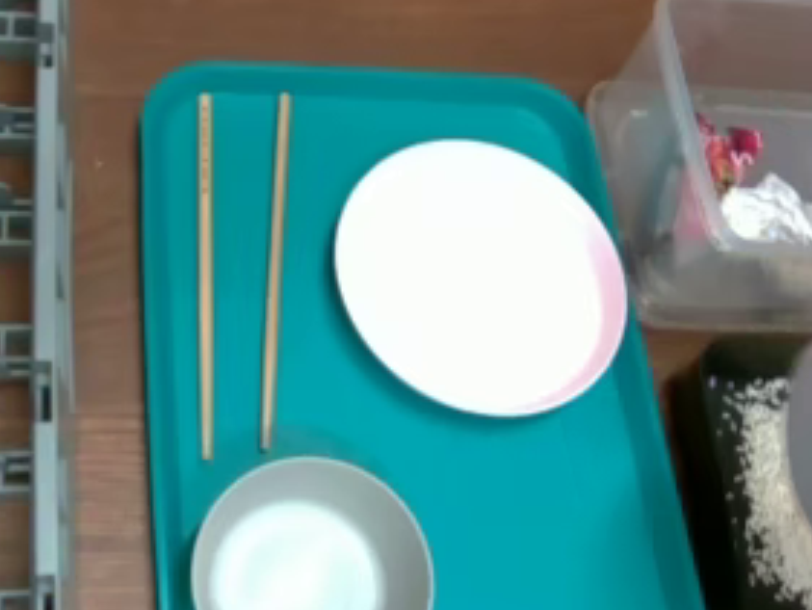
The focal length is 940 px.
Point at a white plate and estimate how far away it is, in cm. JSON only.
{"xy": [478, 273], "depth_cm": 58.8}
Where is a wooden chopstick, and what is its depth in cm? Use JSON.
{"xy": [278, 180], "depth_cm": 58.7}
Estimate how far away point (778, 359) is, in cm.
59.4
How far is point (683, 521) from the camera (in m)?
0.547
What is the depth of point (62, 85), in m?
0.503
